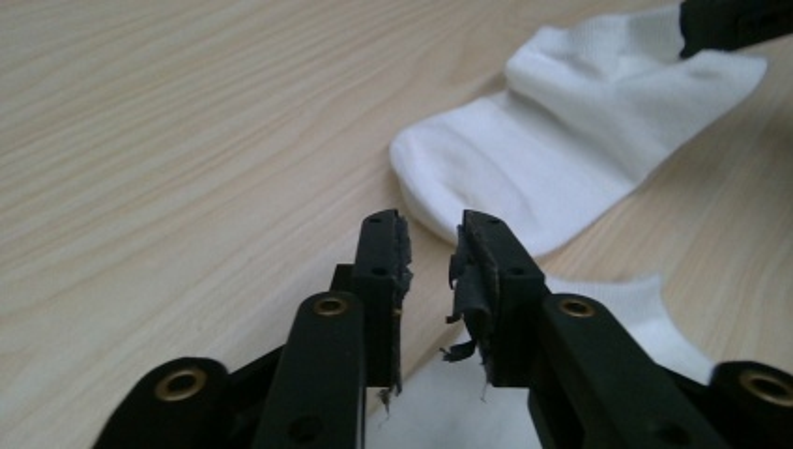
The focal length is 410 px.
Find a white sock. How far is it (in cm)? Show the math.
Position in the image: (537, 154)
Edges: (522, 47), (629, 192)
Apparent span = sqrt((629 - 522)^2 + (192 - 47)^2) = 180 px
Physical span ≈ 8.8 cm
Depth = focal length * physical span / apparent span = 410 * 8.8 / 180 = 20.0 cm
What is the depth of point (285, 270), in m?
0.145
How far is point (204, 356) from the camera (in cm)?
12.5
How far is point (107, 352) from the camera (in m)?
0.122
